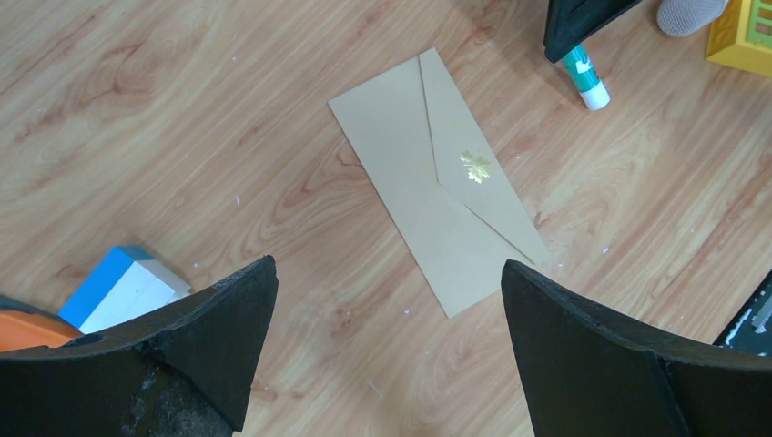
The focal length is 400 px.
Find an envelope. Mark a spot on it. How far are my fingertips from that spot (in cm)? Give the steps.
Where the fingertips would meet: pixel (389, 268), depth ≈ 14.9 cm
Envelope: pixel (411, 129), depth ≈ 35.2 cm
Forward = object depth − fingertip depth = 35.2 − 14.9 = 20.3 cm
Right of the fingertips ≈ 1.7 cm
Down from the fingertips ≈ -10.0 cm
Total distance = √(forward² + right² + down²) = √(20.3² + 1.7² + (-10.0)²) = 22.7 cm
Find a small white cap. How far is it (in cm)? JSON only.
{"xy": [596, 97], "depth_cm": 35.2}
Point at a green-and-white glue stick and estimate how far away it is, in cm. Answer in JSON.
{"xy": [577, 63], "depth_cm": 33.8}
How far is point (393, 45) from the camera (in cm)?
35.8
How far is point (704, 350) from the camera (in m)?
0.07
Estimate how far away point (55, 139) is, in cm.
32.6
